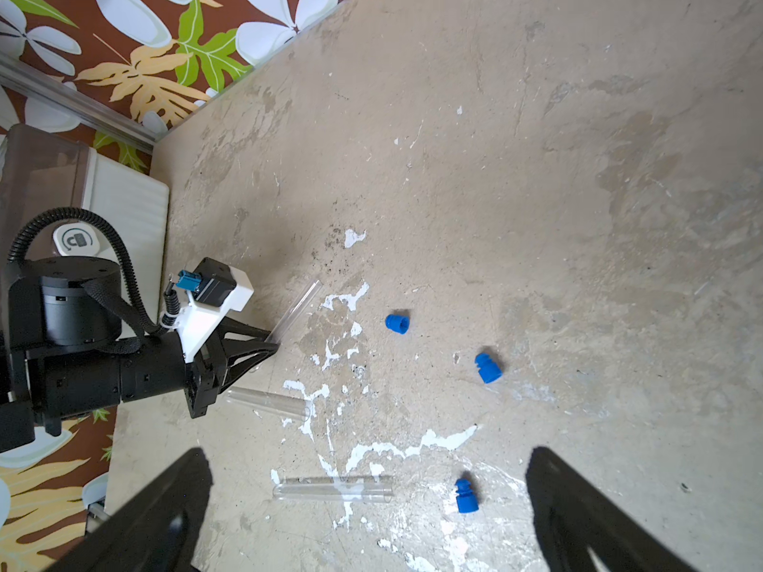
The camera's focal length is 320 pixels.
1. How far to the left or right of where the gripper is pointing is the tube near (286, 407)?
left: 9.7 centimeters
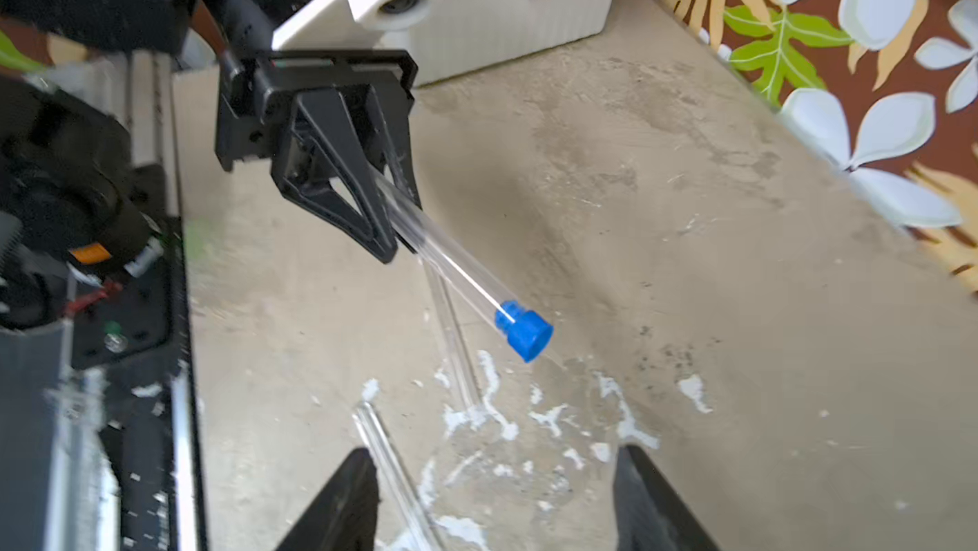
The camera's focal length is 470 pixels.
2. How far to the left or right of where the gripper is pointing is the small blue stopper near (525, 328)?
right: 1.1 centimeters
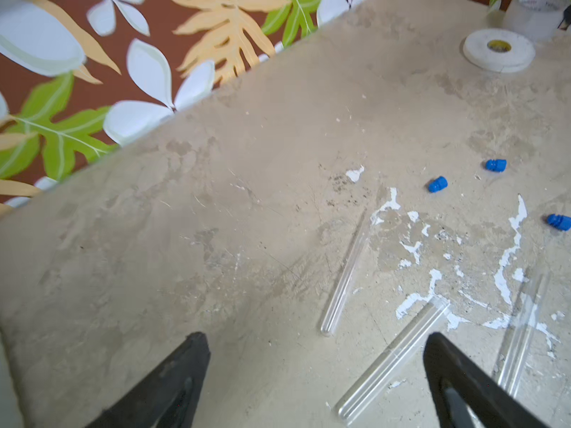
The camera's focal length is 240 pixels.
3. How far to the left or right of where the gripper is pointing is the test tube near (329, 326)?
right: 1.3 centimeters
